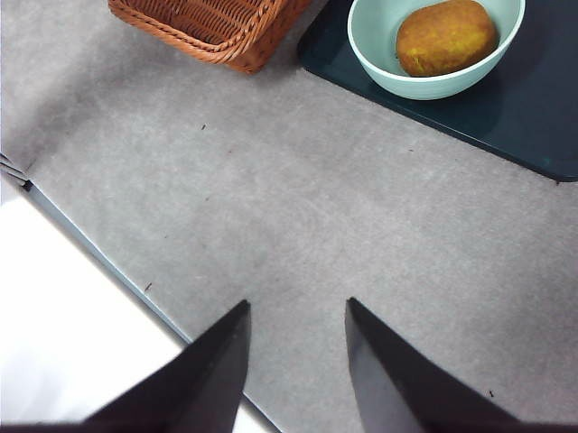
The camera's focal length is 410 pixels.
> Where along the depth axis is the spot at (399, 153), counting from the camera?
0.327m
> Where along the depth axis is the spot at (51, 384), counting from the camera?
0.349m
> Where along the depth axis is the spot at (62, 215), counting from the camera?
0.414m
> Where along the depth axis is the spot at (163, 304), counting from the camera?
0.344m
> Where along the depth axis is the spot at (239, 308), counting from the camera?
0.115m
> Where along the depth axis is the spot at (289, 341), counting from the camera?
0.303m
